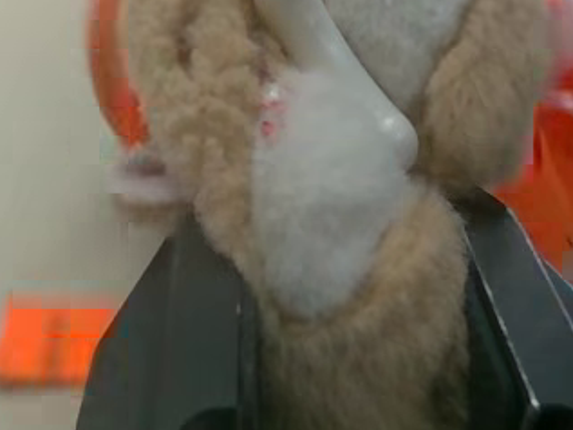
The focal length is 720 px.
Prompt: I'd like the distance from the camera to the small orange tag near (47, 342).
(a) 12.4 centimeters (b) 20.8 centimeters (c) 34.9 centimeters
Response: (b) 20.8 centimeters

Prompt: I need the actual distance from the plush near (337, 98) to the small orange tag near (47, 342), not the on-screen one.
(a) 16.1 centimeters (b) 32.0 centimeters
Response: (a) 16.1 centimeters

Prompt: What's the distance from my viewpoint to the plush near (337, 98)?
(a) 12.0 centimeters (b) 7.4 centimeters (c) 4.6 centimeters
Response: (b) 7.4 centimeters

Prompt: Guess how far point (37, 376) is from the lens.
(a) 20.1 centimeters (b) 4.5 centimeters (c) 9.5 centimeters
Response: (a) 20.1 centimeters

